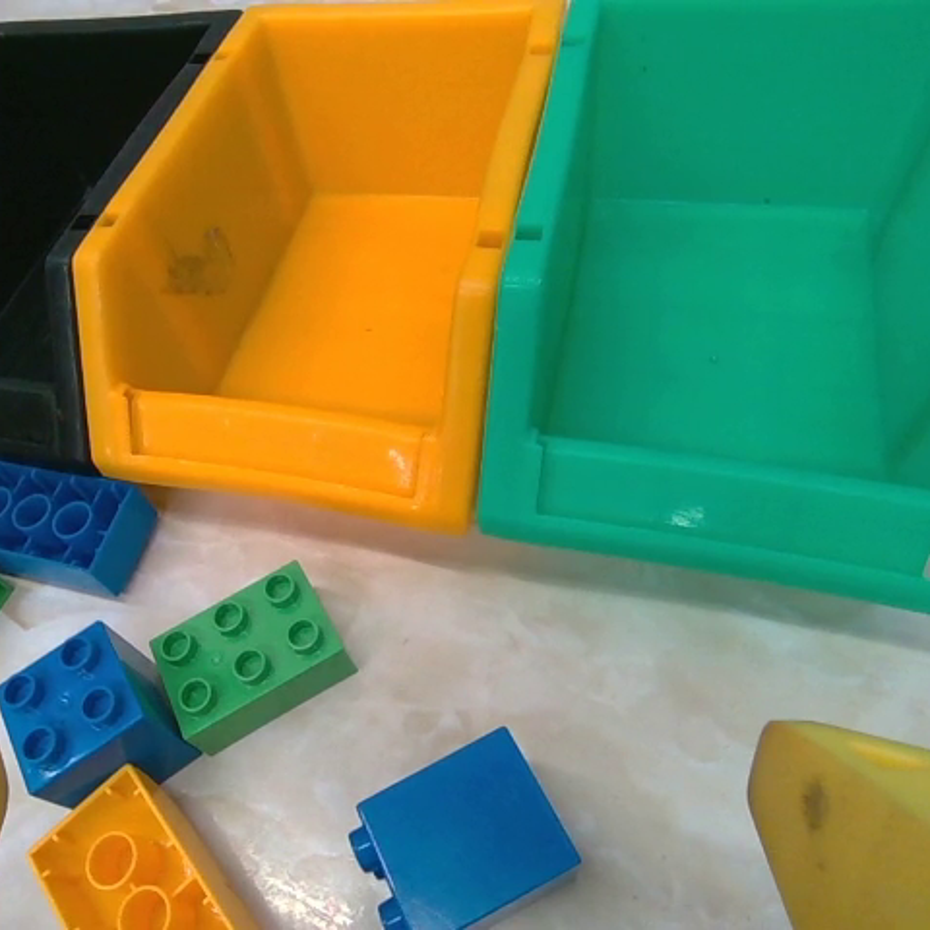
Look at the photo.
Operator: Should the photographer's focus distance for the long blue lego at (47, 526) be set farther or nearer compared with that for the blue cube lego at (465, 836)?
Robot: Farther.
Operator: To drag the green flat lego at (252, 653) away from the long blue lego at (47, 526), should I pull it rightward in the picture?
Robot: Yes.
Operator: If a zoomed-in crop is centered on the long blue lego at (47, 526) and I want it on the green flat lego at (252, 653) instead, which way do I slide the crop, left or right?
Robot: Right.
Operator: To shrink the gap between the small blue lego at (93, 708) and the blue cube lego at (465, 836), which way in the picture should the small blue lego at (93, 708) be slid, left or right?
Robot: Right.
Operator: Would swinging the camera right bring the small blue lego at (93, 708) closer to the middle of the image?
Robot: No.
